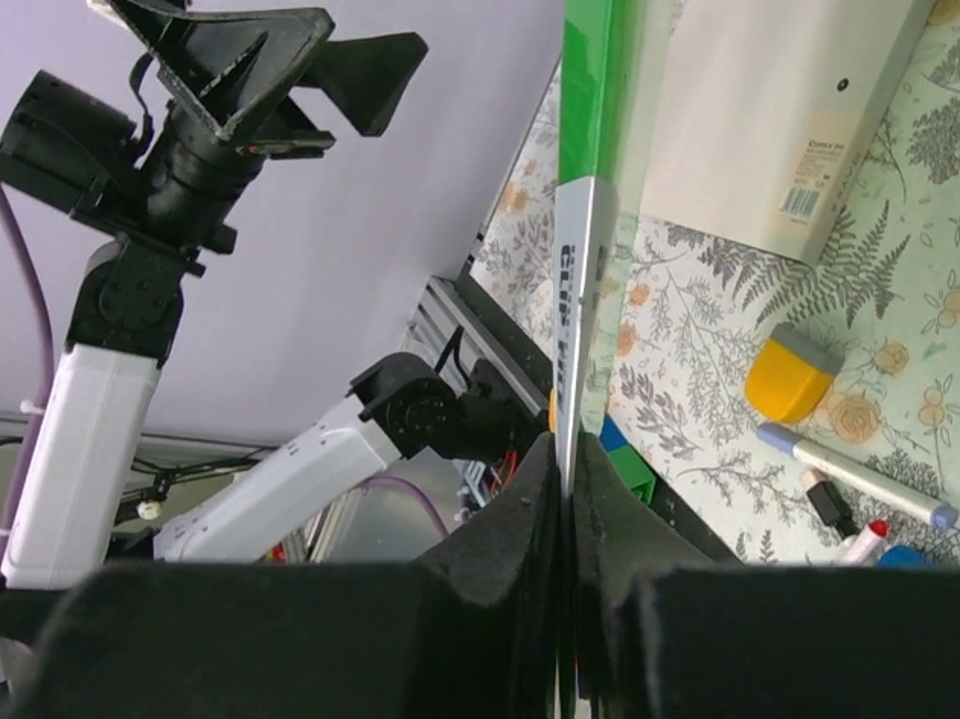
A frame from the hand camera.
### Which way should a virtual pan shift the view, right or left, so that the yellow eraser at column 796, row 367 drifts toward the centre? Return JSON.
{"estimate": "right"}

### Moving the yellow eraser away from the photo's centre by pulling: which side is the puller on, right or left? Return JSON.
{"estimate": "right"}

